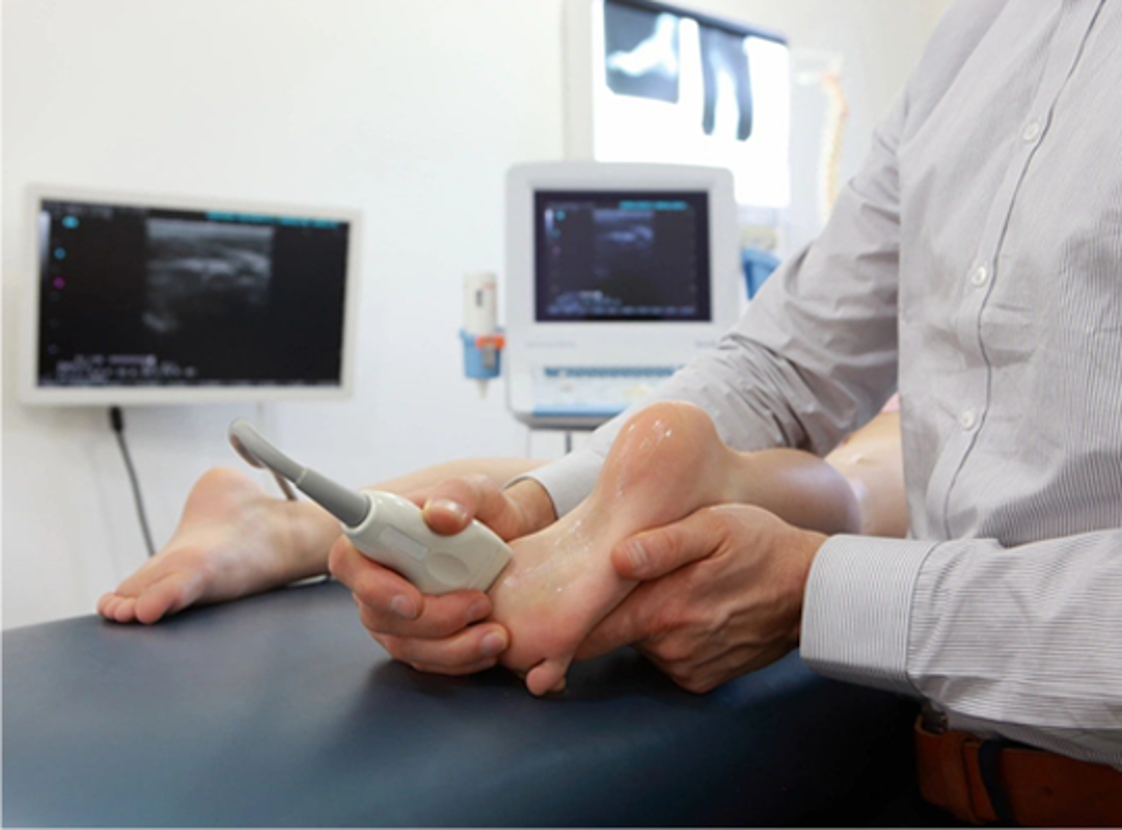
How far away from the viewer does the white monitor bezel located at [202, 390] sit? Roughly is fine. Answer: 86 in
How far is the black cable located at [132, 473] from where the picture was taken? Roughly is fine. Answer: 86 in
Find the depth of the ultrasound monitor located at [184, 302]. Roughly is fine. Answer: 85 in
which one closer to camera, the point at [423, 36] or the point at [381, 550]? Answer: The point at [381, 550]
